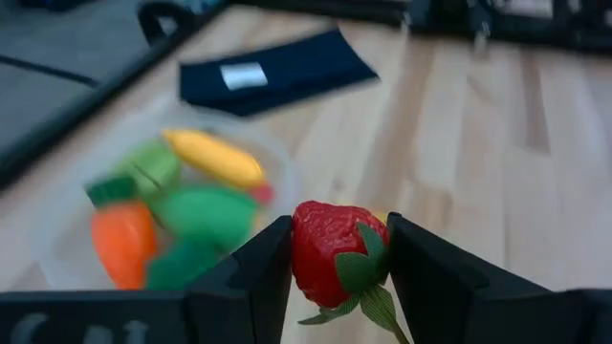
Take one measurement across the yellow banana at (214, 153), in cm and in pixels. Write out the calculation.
True size ≈ 3.2 cm
Edges: (205, 173), (221, 140)
Apparent size = √((221 − 205)² + (173 − 140)²) = 37 px
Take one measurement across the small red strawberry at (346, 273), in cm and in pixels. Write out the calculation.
True size ≈ 2.8 cm
Edges: (295, 280), (387, 268)
Apparent size = √((387 − 295)² + (280 − 268)²) = 93 px
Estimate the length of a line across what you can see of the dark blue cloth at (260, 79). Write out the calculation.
True size ≈ 22.9 cm
Edges: (180, 98), (357, 57)
Apparent size = √((357 − 180)² + (98 − 57)²) = 182 px
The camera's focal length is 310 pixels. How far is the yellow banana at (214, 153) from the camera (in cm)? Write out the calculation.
Distance from the camera = focal length × true size ÷ apparent size = 310 × 3.2 ÷ 37 = 26.8 cm
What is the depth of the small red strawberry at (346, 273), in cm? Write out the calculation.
Distance from the camera = focal length × true size ÷ apparent size = 310 × 2.8 ÷ 93 = 9.3 cm
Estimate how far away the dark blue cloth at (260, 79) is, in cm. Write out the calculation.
Distance from the camera = focal length × true size ÷ apparent size = 310 × 22.9 ÷ 182 = 39.0 cm
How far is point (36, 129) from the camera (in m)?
0.332
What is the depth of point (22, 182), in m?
0.305
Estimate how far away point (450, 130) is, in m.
0.332
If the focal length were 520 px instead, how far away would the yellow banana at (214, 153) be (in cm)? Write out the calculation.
Distance from the camera = focal length × true size ÷ apparent size = 520 × 3.2 ÷ 37 = 45.0 cm
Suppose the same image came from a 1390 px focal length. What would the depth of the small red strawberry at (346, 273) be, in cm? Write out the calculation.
Distance from the camera = focal length × true size ÷ apparent size = 1390 × 2.8 ÷ 93 = 41.8 cm
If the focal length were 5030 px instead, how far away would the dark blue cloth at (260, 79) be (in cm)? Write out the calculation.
Distance from the camera = focal length × true size ÷ apparent size = 5030 × 22.9 ÷ 182 = 632.9 cm
